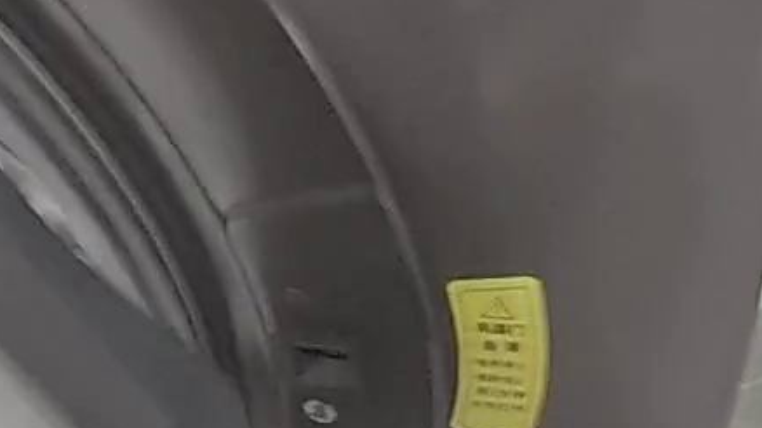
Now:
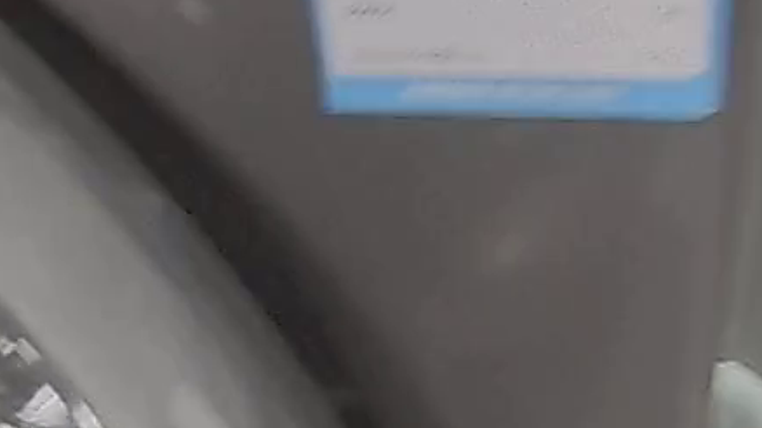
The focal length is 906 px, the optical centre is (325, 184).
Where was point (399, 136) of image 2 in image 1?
out of view
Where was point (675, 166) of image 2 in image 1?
out of view
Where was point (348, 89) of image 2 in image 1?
out of view
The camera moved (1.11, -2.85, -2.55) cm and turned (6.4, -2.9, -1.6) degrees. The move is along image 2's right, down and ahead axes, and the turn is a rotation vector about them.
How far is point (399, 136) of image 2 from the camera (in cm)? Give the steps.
Match in image 1: out of view, so can't triangulate
Estimated depth ≈ 16.2 cm
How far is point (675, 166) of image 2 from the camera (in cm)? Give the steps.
Match in image 1: out of view, so can't triangulate
Estimated depth ≈ 14.5 cm
